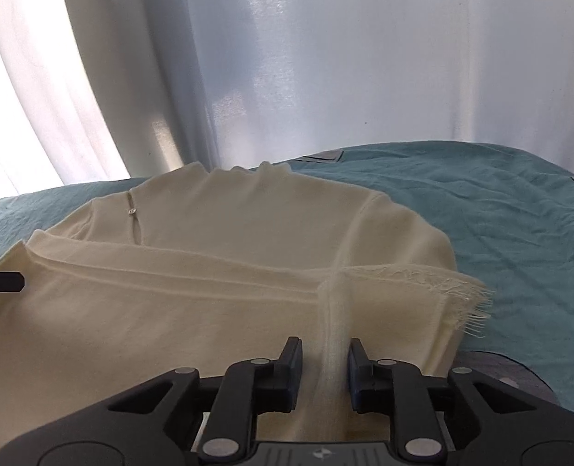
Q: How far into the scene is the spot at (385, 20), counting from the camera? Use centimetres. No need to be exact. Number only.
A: 32
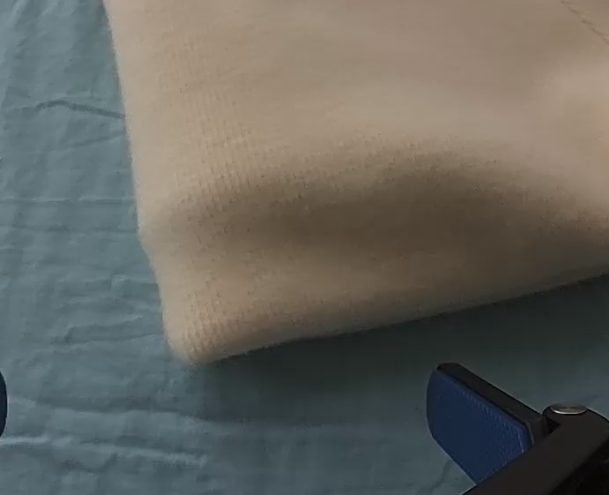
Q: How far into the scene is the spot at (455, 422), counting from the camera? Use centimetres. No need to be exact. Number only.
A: 13
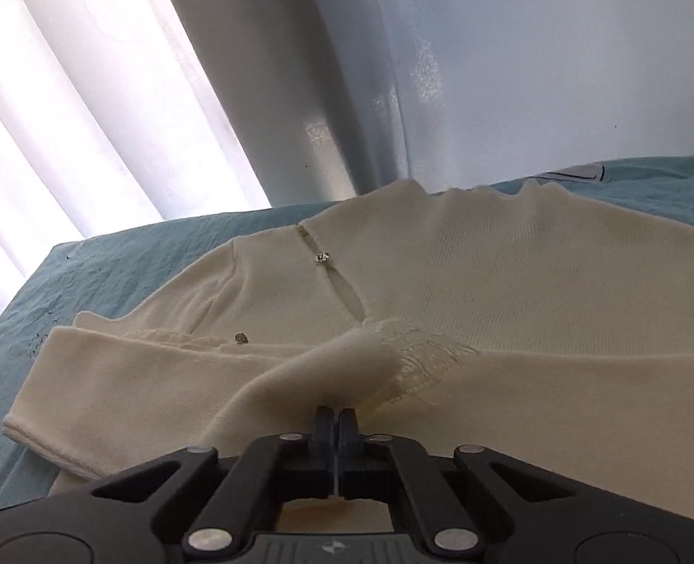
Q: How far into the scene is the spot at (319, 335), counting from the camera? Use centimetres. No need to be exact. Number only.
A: 23
